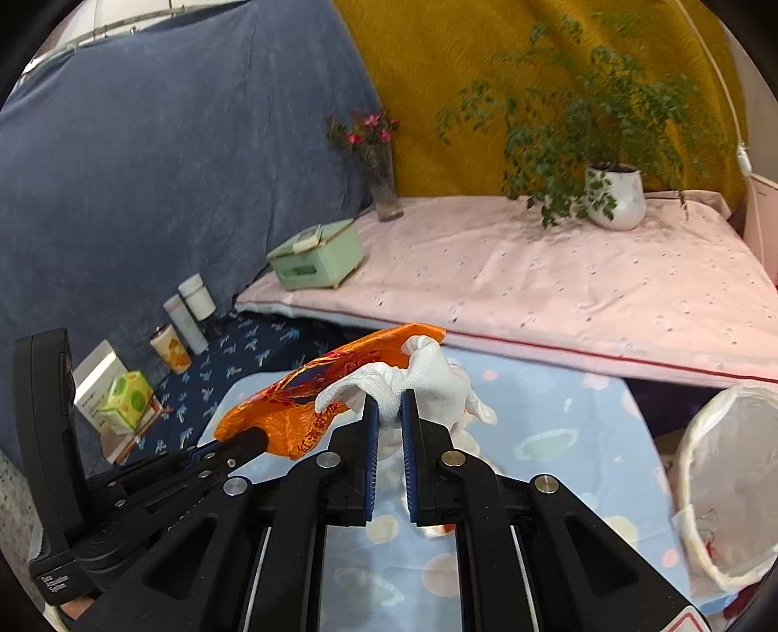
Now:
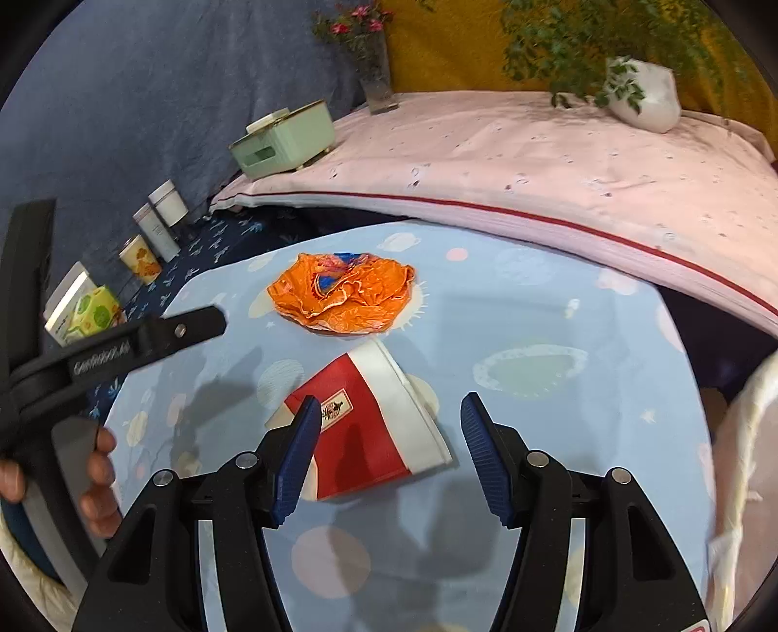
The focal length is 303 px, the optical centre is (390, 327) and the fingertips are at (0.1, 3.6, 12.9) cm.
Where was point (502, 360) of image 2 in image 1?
[529, 443]
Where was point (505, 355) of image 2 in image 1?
[531, 439]
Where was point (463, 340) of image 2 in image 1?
[504, 434]
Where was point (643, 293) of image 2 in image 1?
[612, 386]
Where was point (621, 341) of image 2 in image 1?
[599, 419]
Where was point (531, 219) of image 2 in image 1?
[539, 347]
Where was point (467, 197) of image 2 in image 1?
[494, 332]
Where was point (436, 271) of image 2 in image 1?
[479, 388]
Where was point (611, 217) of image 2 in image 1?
[591, 340]
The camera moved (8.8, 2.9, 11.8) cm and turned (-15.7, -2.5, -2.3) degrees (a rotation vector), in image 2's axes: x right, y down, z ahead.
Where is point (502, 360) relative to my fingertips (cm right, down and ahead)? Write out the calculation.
In image 1: (529, 443)
Lens distortion: too large to triangulate
Depth by eye: about 18.0 cm
Right of the camera: about 7.0 cm
Down from the camera: about 2.1 cm
From the fingertips = (right, down, depth) - fingertips = (7.0, 2.1, 18.0) - (0.1, 3.6, 12.9) = (6.9, -1.5, 5.1) cm
Between the fingers? no
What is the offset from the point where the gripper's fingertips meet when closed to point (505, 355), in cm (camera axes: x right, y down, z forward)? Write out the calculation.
In image 1: (531, 439)
Lens distortion: too large to triangulate
Depth by eye: about 18.2 cm
Right of the camera: about 7.3 cm
Down from the camera: about 1.8 cm
From the fingertips = (right, down, depth) - fingertips = (7.3, 1.8, 18.2) - (0.1, 3.6, 12.9) = (7.2, -1.8, 5.3) cm
Between the fingers? no
